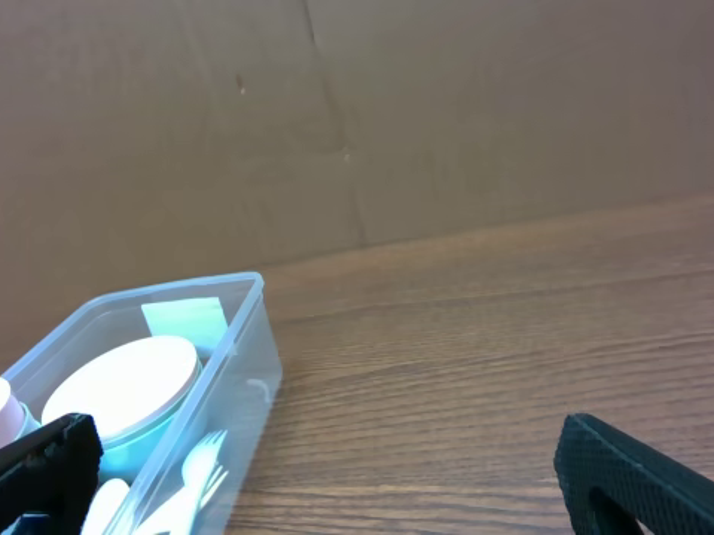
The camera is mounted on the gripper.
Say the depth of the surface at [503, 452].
31.4 cm
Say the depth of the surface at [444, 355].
41.3 cm
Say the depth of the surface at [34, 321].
69.6 cm
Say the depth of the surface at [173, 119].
59.1 cm
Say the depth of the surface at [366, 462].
33.0 cm
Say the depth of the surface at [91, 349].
42.0 cm
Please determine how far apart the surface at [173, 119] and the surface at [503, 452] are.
52.4 cm
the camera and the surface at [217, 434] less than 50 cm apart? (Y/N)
Y
